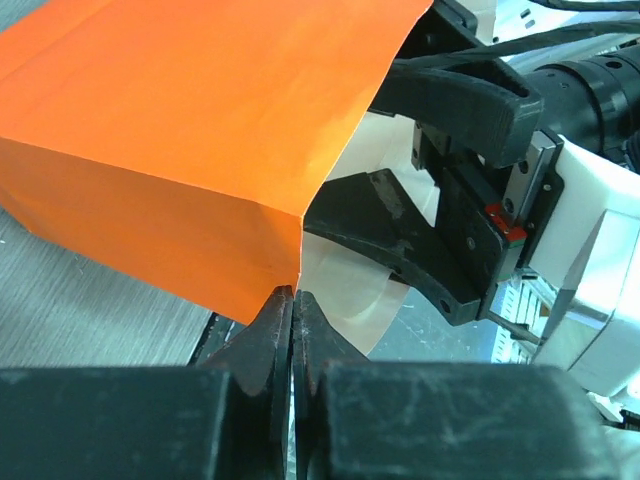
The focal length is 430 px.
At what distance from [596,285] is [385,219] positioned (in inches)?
4.57

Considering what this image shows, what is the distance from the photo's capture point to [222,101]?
15.1cm

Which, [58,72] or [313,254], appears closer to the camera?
[58,72]

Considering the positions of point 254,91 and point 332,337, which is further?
point 254,91

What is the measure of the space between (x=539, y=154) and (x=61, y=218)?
219mm

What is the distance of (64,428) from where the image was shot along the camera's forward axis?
0.03 meters

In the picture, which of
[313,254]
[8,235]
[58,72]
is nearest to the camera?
[58,72]

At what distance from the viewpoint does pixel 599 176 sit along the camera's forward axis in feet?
0.46

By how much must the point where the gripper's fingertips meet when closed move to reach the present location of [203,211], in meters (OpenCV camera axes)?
(-0.028, -0.028, -0.009)

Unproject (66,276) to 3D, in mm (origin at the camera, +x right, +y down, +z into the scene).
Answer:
(-194, 28, 320)

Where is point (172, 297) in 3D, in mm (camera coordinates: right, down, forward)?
(-130, 51, 373)

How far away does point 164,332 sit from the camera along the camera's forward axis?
0.36m

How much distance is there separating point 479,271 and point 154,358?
281 millimetres

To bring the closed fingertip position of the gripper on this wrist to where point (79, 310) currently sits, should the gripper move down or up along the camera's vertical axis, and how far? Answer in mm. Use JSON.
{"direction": "down", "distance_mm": 36}

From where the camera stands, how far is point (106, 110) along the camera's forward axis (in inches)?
6.59

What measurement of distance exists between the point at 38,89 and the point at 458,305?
218 mm

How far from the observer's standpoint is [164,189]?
142 mm

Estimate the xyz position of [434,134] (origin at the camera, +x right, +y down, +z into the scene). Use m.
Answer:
(0.051, -0.047, 0.197)

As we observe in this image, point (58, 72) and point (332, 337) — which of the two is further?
point (58, 72)

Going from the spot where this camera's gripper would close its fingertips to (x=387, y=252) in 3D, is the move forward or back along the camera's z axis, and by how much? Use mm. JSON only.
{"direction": "forward", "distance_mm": 69}

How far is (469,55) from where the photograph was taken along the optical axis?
141 millimetres

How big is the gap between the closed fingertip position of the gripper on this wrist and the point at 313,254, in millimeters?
114

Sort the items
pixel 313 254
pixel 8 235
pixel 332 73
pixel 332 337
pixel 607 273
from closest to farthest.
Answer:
pixel 332 337
pixel 607 273
pixel 332 73
pixel 313 254
pixel 8 235

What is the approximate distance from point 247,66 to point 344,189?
4.04 inches

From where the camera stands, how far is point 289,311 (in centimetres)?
11.6

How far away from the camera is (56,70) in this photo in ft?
0.66
